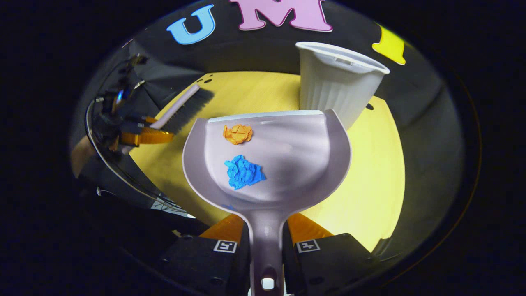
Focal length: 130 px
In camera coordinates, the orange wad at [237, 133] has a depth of 173 mm.
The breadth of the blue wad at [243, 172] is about 41 mm.
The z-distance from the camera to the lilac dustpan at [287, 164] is 158 mm.
